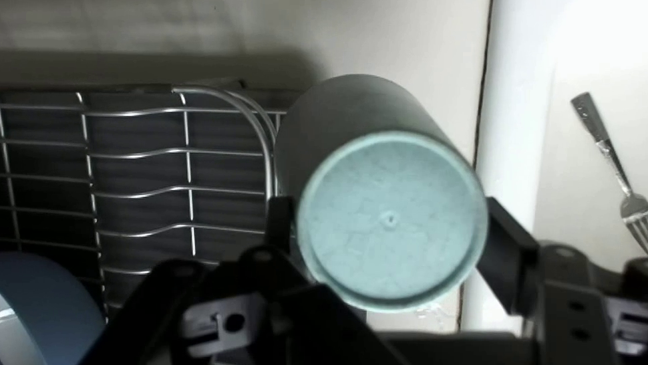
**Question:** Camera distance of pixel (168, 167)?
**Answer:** 38.8 centimeters

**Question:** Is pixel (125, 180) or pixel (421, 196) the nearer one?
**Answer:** Pixel (421, 196)

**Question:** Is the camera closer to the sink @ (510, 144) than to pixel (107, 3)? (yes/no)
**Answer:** Yes

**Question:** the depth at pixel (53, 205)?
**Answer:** 42.4 centimeters

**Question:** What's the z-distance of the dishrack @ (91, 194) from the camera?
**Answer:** 40.9 centimeters

